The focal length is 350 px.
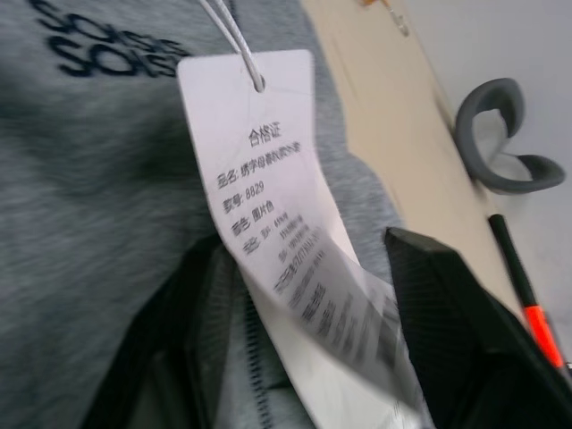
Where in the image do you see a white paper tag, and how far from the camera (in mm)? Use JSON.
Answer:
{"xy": [267, 206], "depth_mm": 94}

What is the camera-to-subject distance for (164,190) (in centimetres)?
9.0

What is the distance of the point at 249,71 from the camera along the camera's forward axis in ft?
0.309

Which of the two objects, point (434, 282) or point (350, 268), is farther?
point (350, 268)

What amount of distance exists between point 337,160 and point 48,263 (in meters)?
0.136

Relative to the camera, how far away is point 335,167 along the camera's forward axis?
0.174m

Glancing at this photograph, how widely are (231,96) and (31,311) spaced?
0.208 ft

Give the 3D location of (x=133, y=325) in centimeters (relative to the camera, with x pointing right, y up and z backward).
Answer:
(-2.8, -2.1, -6.5)

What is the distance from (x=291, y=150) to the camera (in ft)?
0.360

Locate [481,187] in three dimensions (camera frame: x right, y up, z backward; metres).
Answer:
(0.296, 0.042, -0.519)

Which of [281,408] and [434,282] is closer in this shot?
[434,282]

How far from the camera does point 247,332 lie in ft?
0.299

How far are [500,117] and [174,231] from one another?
1.917ft

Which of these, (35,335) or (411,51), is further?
(411,51)

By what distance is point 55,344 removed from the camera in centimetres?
6.7

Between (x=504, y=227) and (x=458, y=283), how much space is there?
1.559ft

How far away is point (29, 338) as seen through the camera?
6.5cm

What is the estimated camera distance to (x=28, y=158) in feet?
0.245
